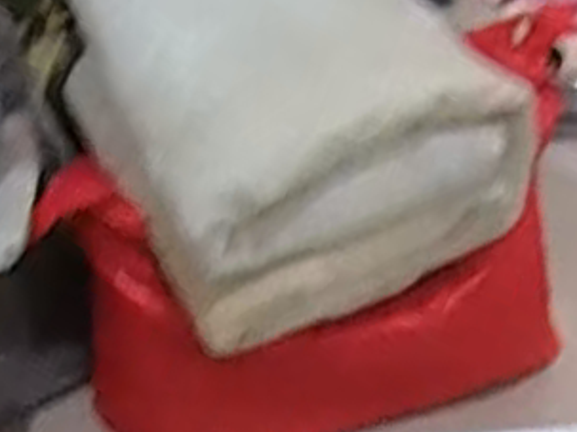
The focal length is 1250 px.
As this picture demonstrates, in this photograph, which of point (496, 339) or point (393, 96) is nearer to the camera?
point (393, 96)

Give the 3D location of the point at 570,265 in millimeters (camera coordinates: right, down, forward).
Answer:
(508, 89, 2247)

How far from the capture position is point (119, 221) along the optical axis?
1.348 meters

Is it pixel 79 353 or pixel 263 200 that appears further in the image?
pixel 79 353

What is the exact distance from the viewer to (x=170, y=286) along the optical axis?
132.6 cm

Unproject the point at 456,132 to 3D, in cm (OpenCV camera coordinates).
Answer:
(16.6, -8.3, 124.0)

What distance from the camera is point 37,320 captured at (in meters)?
1.575

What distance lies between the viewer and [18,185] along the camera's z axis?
1254 mm

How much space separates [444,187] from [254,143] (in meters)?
0.207

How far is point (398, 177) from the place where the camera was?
124.1 cm

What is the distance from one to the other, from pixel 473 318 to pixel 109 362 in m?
0.444

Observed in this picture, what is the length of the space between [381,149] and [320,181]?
67 mm

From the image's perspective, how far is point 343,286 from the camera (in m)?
1.328

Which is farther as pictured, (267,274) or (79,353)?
(79,353)

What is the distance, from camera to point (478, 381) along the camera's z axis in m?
1.542

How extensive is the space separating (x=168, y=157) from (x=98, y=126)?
0.182 meters

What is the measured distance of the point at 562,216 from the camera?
2.218 m

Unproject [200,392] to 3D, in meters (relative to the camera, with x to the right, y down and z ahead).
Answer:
(-0.097, 0.196, 1.379)

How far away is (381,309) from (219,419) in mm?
220

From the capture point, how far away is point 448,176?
127.4 centimetres

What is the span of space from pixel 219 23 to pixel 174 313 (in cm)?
31.2
